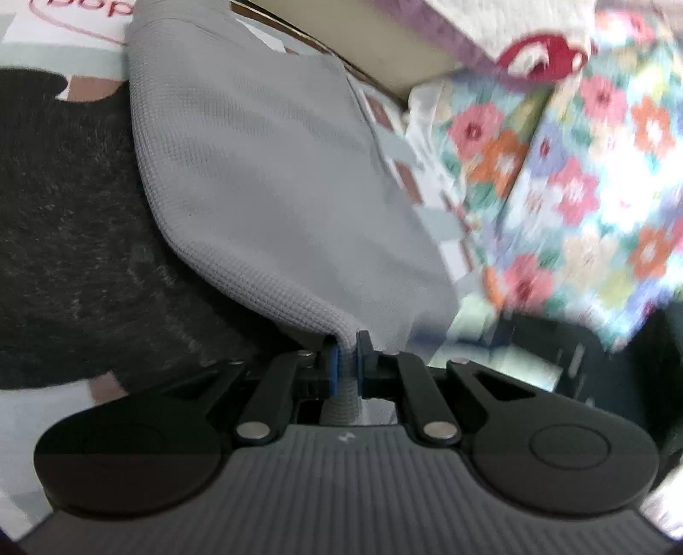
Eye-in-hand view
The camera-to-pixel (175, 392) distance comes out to 7.4cm.
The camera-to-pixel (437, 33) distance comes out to 38.0cm.
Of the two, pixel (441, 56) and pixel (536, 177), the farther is pixel (536, 177).
